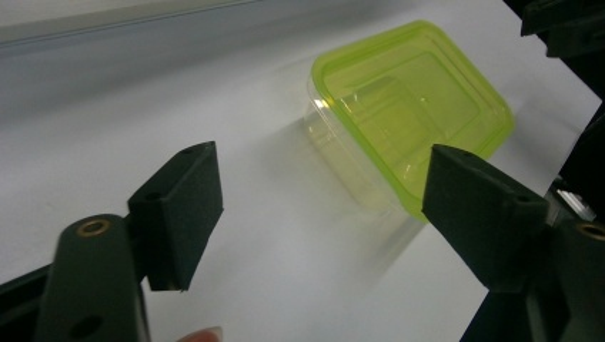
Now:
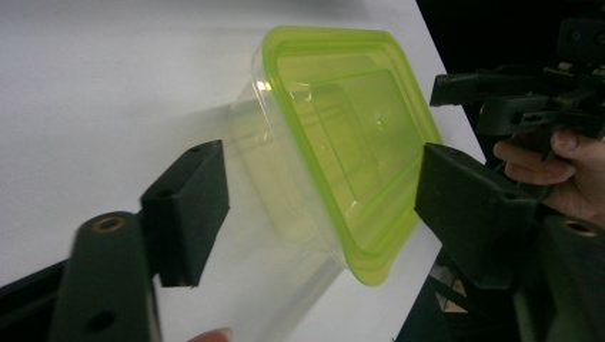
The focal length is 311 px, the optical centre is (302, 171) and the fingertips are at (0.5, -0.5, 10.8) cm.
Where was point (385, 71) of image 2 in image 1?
[428, 53]
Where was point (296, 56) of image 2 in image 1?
[341, 69]
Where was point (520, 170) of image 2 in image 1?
out of view
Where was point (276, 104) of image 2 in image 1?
[331, 111]
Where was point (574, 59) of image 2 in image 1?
out of view
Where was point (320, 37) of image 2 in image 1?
[355, 51]
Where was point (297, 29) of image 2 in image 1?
[335, 52]
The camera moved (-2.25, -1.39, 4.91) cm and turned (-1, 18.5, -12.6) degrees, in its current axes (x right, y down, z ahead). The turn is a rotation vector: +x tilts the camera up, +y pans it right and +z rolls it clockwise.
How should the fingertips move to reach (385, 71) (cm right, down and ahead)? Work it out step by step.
Same point in image 1: (428, 53)
Lens distortion: small
Without the rotation = (428, 53) rotated by (1, -18.5, 12.6) degrees = (343, 74)
Disparity in x = 343 − 385 = -42 px
Pixels from centre = 343 − 302 = 41 px
Depth = (focal length × move right − pixels from centre × move ahead) / disparity = (311 × (-2.25) − 41 × 4.91) / (-42) = (-699.75 − 201.31) / (-42) = -901.06 / (-42) = 21.5 cm
Right of the camera = (x − centre x) × depth / focal length = (385 − 302) × 21.5 / 311 = 5.7 cm
Down from the camera = (y − centre y) × depth / focal length = (71 − 171) × 21.5 / 311 = -6.9 cm
From the fingertips = (right, down, depth) − fingertips = (5.7, -6.9, 21.5) − (0.5, -0.5, 10.8) = (5.2, -6.4, 10.7) cm
Between the fingers? no
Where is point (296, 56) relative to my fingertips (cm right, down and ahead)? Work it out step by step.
Same point in image 1: (341, 69)
Lens distortion: small
Without the rotation = (341, 69) rotated by (1, -18.5, 12.6) degrees = (263, 63)
Disparity in x = 263 − 296 = -33 px
Pixels from centre = 263 − 302 = -39 px
Depth = (focal length × move right − pixels from centre × move ahead) / disparity = (311 × (-2.25) − (-39) × 4.91) / (-33) = (-699.75 − (-191.49)) / (-33) = -508.26 / (-33) = 15.4 cm
Right of the camera = (x − centre x) × depth / focal length = (296 − 302) × 15.4 / 311 = -0.3 cm
Down from the camera = (y − centre y) × depth / focal length = (56 − 171) × 15.4 / 311 = -5.7 cm
From the fingertips = (right, down, depth) − fingertips = (-0.3, -5.7, 15.4) − (0.5, -0.5, 10.8) = (-0.8, -5.2, 4.6) cm
Between the fingers? no
